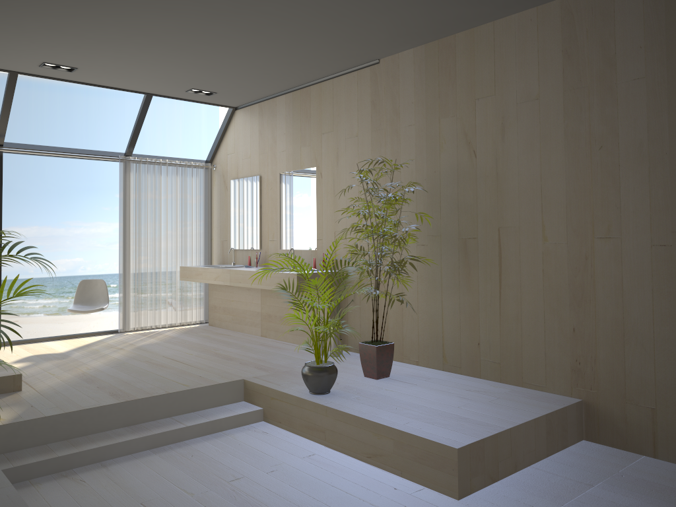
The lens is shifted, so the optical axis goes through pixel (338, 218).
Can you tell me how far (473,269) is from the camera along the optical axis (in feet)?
15.1

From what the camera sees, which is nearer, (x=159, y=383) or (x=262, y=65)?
(x=159, y=383)

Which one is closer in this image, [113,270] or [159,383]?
[159,383]

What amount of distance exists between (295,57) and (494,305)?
9.19ft

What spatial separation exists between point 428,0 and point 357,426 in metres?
2.90

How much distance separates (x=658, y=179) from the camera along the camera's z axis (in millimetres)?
3580

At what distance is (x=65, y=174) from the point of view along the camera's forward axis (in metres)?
16.0

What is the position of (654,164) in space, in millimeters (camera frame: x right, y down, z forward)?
(1949, -335, 3597)

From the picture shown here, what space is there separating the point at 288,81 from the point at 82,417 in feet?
12.4

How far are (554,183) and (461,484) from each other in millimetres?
2124

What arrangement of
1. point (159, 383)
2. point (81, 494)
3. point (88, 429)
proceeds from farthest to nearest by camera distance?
1. point (159, 383)
2. point (88, 429)
3. point (81, 494)

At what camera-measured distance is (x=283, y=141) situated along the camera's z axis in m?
6.56

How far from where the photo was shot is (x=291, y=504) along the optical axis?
9.82 feet

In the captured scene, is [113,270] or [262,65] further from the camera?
[113,270]

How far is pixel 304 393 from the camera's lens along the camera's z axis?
413 cm

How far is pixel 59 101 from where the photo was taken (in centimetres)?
1599

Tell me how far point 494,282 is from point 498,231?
0.39 metres

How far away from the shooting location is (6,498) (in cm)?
248

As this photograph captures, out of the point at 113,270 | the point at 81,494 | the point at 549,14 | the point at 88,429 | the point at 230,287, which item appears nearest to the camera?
the point at 81,494

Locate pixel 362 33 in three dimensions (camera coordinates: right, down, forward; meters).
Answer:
(0.20, -1.50, 4.75)

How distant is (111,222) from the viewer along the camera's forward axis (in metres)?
16.5

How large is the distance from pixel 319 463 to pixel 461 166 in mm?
2483

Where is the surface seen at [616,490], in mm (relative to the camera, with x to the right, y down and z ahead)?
(1486, 1451, 3113)
